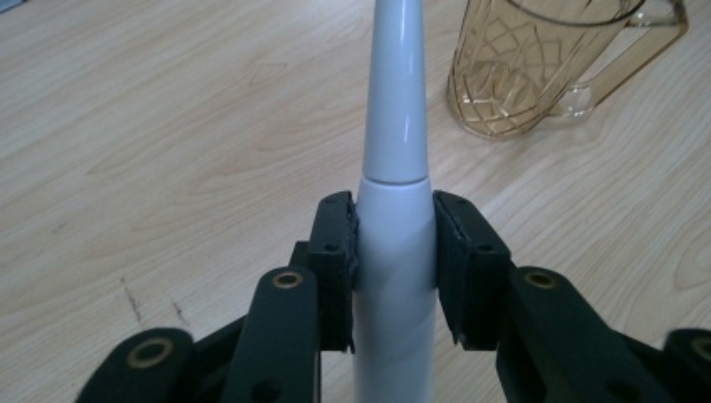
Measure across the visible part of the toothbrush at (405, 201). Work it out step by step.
Physical size ≈ 1.8 cm
Edges: (358, 201), (433, 201)
Apparent size = 433 - 358 = 75 px
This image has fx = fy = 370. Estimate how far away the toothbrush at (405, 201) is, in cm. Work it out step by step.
Depth = focal length * physical size / apparent size = 370 * 1.8 / 75 = 8.9 cm
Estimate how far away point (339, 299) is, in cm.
7.6
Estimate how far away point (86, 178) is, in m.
0.244
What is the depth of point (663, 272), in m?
0.216
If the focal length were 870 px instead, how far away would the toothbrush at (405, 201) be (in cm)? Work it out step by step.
Depth = focal length * physical size / apparent size = 870 * 1.8 / 75 = 20.9 cm
